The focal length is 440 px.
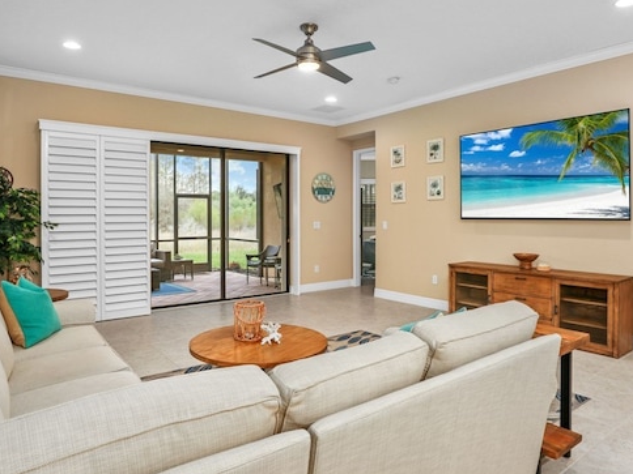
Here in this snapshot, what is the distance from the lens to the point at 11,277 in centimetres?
431

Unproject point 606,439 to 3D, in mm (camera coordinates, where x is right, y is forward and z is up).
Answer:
(1605, 2502, -1123)

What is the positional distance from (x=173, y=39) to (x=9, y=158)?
2335 millimetres

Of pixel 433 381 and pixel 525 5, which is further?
pixel 525 5

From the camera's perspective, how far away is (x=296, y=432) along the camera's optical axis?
1073 mm

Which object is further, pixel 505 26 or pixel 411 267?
pixel 411 267

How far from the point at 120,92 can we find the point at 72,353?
379 centimetres

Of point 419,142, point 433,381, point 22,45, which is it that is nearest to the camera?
point 433,381

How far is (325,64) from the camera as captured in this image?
3.45m

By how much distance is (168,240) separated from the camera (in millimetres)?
5935

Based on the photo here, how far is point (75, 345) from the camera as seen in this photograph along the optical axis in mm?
2623

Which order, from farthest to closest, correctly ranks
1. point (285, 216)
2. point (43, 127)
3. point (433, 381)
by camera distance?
point (285, 216), point (43, 127), point (433, 381)

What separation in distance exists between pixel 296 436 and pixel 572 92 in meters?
4.68

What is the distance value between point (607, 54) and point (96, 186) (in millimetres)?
5480

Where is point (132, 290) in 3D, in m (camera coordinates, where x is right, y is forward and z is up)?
(-2.24, 5.29, -0.65)

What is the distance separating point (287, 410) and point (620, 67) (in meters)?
4.61

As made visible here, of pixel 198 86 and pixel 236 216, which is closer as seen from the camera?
pixel 198 86

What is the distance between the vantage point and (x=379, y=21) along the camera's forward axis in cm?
348

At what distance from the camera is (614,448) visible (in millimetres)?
2412

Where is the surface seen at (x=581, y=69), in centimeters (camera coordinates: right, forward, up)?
(261, 434, 166)

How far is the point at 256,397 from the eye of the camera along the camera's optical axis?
1.05 m

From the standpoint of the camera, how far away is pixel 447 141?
5.53 m

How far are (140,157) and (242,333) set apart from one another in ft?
11.8
